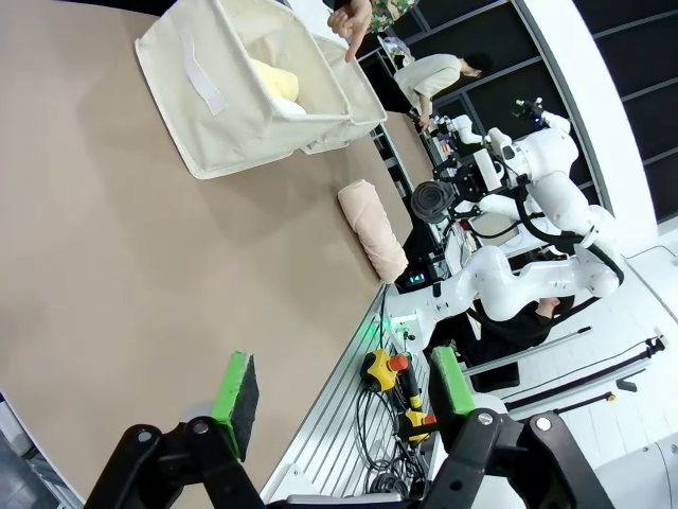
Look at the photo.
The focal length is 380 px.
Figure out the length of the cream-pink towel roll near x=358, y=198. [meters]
Approx. 0.215 m.
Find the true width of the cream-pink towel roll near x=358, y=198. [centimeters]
Approx. 6.9 cm.
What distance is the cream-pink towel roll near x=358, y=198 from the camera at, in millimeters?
Approx. 744 mm.
